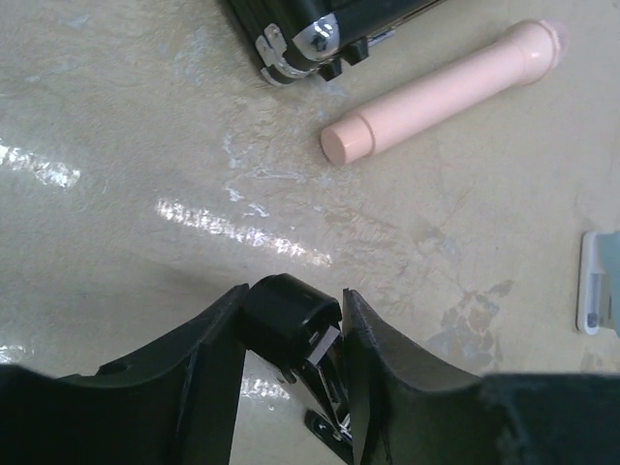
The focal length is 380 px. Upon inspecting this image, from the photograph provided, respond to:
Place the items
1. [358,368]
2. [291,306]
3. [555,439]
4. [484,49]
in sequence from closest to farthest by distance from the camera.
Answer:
[555,439] → [358,368] → [291,306] → [484,49]

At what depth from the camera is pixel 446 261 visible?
0.293m

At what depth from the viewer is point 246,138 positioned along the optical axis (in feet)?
0.706

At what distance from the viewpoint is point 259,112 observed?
8.61 inches

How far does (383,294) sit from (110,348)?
168 millimetres

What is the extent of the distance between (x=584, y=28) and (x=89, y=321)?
0.515 m

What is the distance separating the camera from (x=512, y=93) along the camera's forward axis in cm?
33.5

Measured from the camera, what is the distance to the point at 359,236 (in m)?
0.254

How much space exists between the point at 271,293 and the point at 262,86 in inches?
5.55

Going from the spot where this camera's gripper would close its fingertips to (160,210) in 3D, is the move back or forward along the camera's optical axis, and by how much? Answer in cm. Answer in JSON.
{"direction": "forward", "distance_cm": 4.5}

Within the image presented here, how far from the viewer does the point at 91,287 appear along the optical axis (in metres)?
0.178

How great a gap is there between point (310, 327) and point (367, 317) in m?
0.021

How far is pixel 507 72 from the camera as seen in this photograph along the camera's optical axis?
27.5cm

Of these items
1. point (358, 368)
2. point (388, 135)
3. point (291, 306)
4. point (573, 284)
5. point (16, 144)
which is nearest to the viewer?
point (358, 368)

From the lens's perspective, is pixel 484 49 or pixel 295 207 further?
pixel 484 49

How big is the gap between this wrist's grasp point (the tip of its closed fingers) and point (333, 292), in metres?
0.098

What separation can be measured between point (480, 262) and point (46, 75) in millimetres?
311

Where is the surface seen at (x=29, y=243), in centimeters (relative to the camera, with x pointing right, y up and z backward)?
(-12.8, -0.4, -16.7)

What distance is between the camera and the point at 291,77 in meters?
0.205

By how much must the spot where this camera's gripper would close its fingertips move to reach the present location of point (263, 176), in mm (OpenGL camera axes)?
(-23, 59, -72)

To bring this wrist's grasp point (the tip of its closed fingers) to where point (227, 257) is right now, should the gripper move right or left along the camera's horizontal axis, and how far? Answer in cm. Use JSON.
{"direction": "left", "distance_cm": 4.1}

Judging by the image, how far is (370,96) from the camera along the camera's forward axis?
0.257m

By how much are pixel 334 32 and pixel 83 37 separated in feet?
0.388

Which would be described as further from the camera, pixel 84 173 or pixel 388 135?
pixel 388 135

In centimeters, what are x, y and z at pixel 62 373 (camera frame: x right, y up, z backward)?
(-11.7, -6.4, -17.3)

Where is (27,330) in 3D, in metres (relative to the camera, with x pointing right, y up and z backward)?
(-0.129, -0.042, -0.166)

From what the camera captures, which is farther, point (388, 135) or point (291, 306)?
point (388, 135)
